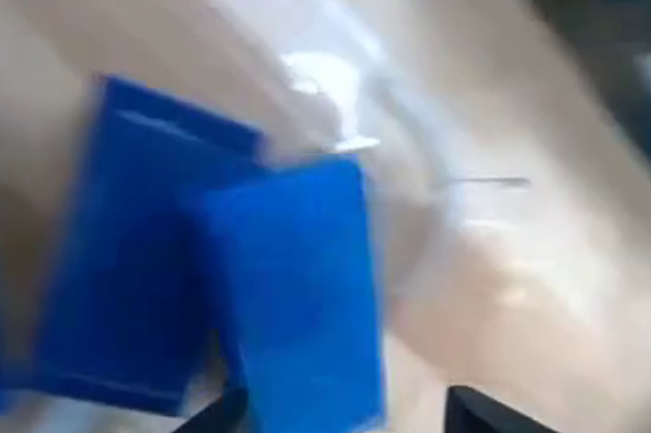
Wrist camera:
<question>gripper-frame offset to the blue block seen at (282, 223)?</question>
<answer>0.015 m left / 0.030 m up / 0.017 m forward</answer>
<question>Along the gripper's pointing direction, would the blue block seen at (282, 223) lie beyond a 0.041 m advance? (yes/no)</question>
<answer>no</answer>
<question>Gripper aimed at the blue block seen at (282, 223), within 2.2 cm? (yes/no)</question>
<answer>no</answer>
